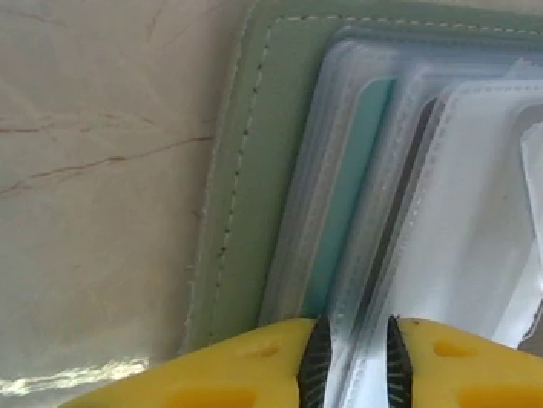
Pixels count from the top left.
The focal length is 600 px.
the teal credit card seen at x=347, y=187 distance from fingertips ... 1.1 inches
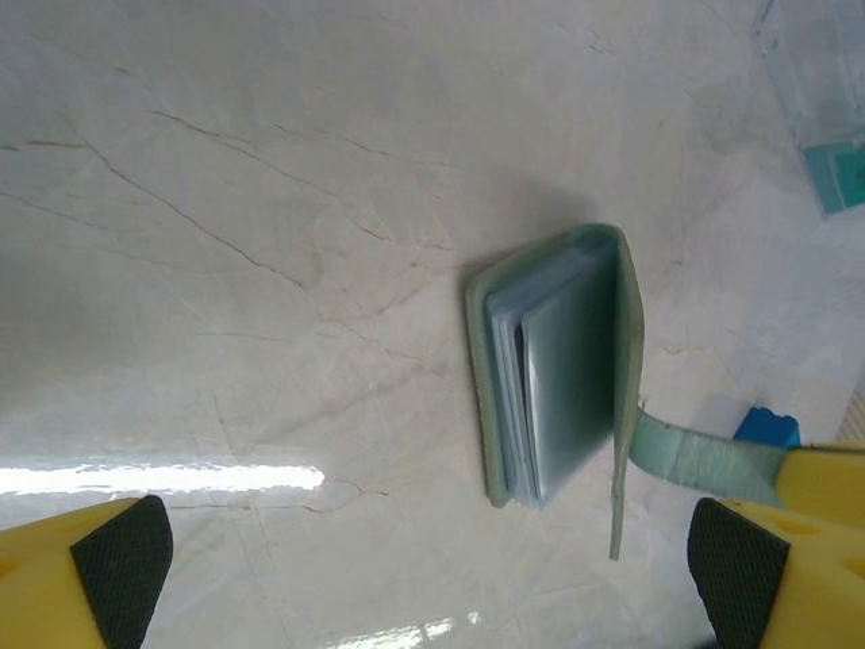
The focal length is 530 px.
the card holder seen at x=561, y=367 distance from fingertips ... 4.5 inches
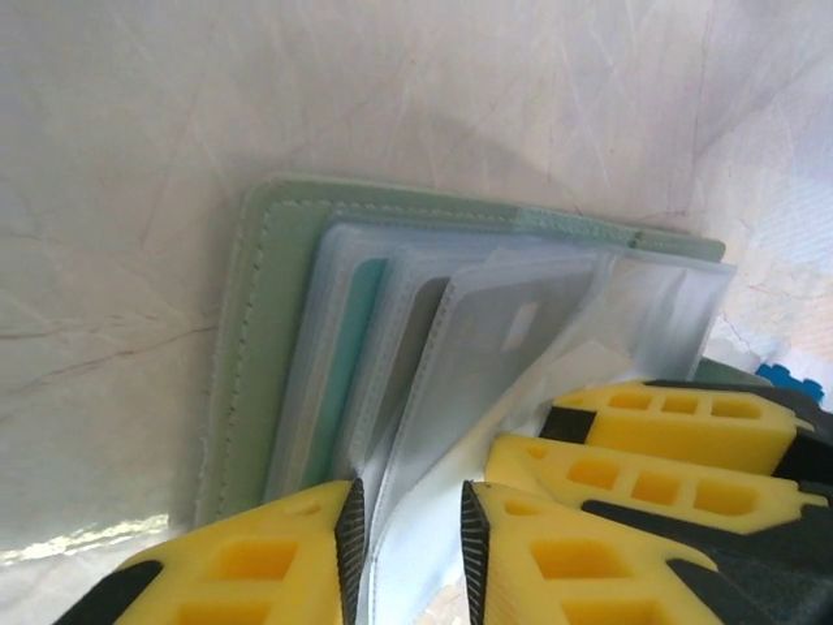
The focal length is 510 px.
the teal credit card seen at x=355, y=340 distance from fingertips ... 1.4 inches
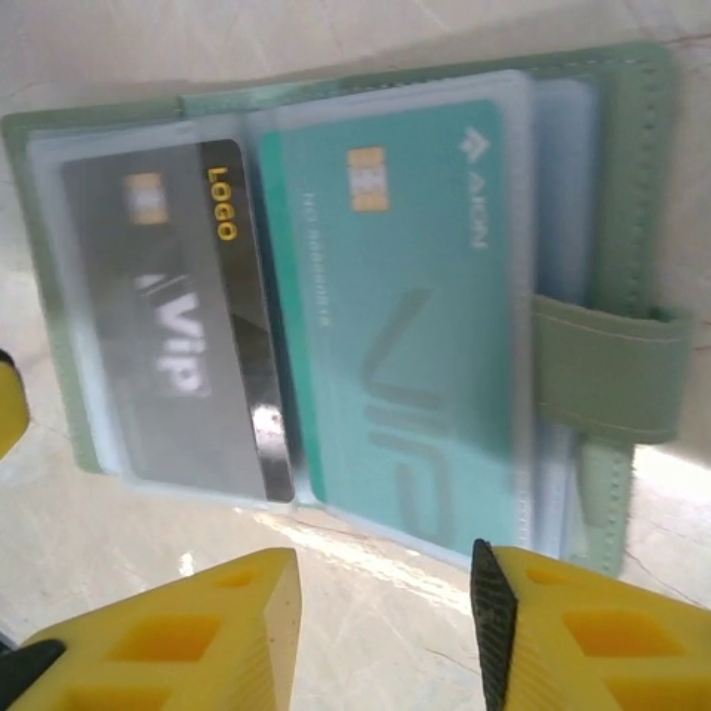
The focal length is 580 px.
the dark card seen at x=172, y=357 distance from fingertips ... 3.3 inches
